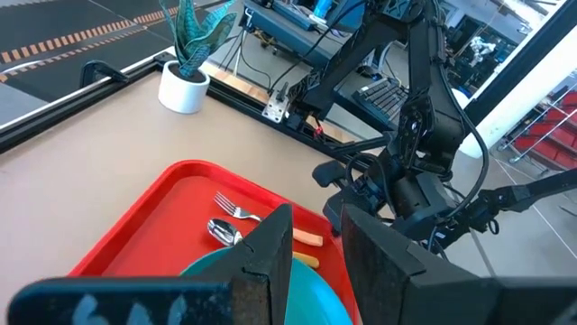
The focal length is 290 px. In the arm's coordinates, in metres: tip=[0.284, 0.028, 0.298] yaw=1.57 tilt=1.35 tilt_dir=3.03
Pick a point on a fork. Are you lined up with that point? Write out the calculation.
Fork: pixel (305, 237)
Where the gripper would land if lowered straight down: below the picture
Error right in the picture ≈ 0.155 m
Error up in the picture ≈ 0.294 m
Picture right, in the arm's axes = (cos(yaw), sin(yaw)) = (cos(1.57), sin(1.57)) = (0.001, 1.000)
Picture up, in the arm's axes = (-sin(yaw), cos(yaw)) = (-1.000, 0.001)
Move = error right × picture right + error up × picture up = 0.155 × (0.001, 1.000) + 0.294 × (-1.000, 0.001) = (-0.294, 0.155) m
New position = tip + move = (0.284, 0.028) + (-0.294, 0.155) = (-0.010, 0.183) m
Distance to move = √((-0.294)² + 0.155²) = 0.332 m
Lined up (within 0.02 m)? 0.332 ≥ 0.02, so no
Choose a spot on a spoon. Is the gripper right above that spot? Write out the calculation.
Spoon: pixel (223, 230)
Where the gripper would land if lowered straight down: below the picture
Error right in the picture ≈ 0.005 m
Error up in the picture ≈ 0.244 m
Picture right, in the arm's axes = (cos(yaw), sin(yaw)) = (cos(1.57), sin(1.57)) = (0.001, 1.000)
Picture up, in the arm's axes = (-sin(yaw), cos(yaw)) = (-1.000, 0.001)
Move = error right × picture right + error up × picture up = 0.005 × (0.001, 1.000) + 0.244 × (-1.000, 0.001) = (-0.244, 0.005) m
New position = tip + move = (0.284, 0.028) + (-0.244, 0.005) = (0.040, 0.033) m
Distance to move = √((-0.244)² + 0.005²) = 0.244 m
Lined up (within 0.02 m)? 0.244 ≥ 0.02, so no
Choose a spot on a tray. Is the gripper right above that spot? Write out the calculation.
Tray: pixel (157, 239)
Where the gripper would land if lowered straight down: below the picture
Error right in the picture ≈ -0.082 m
Error up in the picture ≈ 0.211 m
Picture right, in the arm's axes = (cos(yaw), sin(yaw)) = (cos(1.57), sin(1.57)) = (0.001, 1.000)
Picture up, in the arm's axes = (-sin(yaw), cos(yaw)) = (-1.000, 0.001)
Move = error right × picture right + error up × picture up = -0.082 × (0.001, 1.000) + 0.211 × (-1.000, 0.001) = (-0.211, -0.082) m
New position = tip + move = (0.284, 0.028) + (-0.211, -0.082) = (0.073, -0.054) m
Distance to move = √((-0.211)² + (-0.082)²) = 0.226 m
Lined up (within 0.02 m)? 0.226 ≥ 0.02, so no
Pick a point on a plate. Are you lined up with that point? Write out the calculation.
Plate: pixel (315, 307)
Where the gripper would land if lowered straight down: below the picture
Error right in the picture ≈ 0.162 m
Error up in the picture ≈ 0.157 m
Picture right, in the arm's axes = (cos(yaw), sin(yaw)) = (cos(1.57), sin(1.57)) = (0.001, 1.000)
Picture up, in the arm's axes = (-sin(yaw), cos(yaw)) = (-1.000, 0.001)
Move = error right × picture right + error up × picture up = 0.162 × (0.001, 1.000) + 0.157 × (-1.000, 0.001) = (-0.157, 0.162) m
New position = tip + move = (0.284, 0.028) + (-0.157, 0.162) = (0.127, 0.190) m
Distance to move = √((-0.157)² + 0.162²) = 0.226 m
Lined up (within 0.02 m)? 0.226 ≥ 0.02, so no
